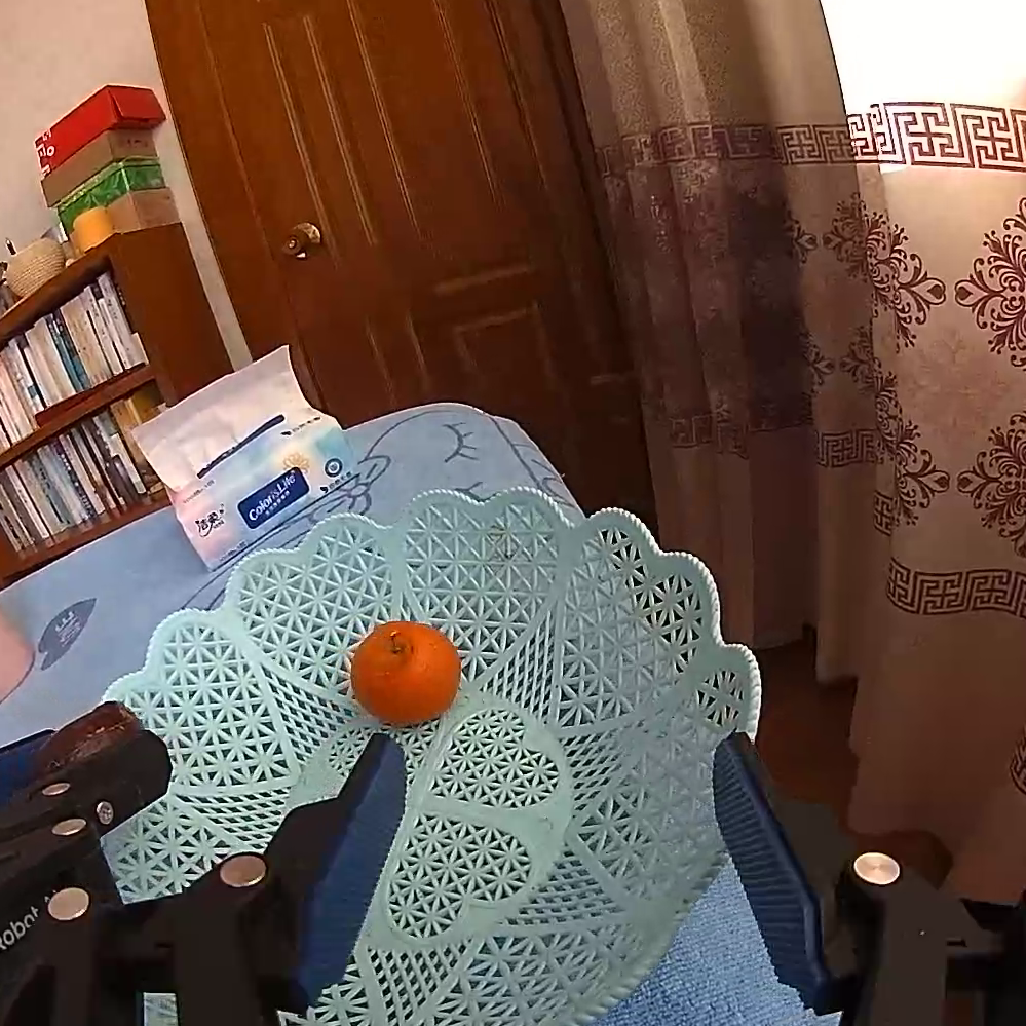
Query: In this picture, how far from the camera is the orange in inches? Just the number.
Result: 8.4
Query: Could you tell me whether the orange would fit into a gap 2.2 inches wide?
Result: Yes.
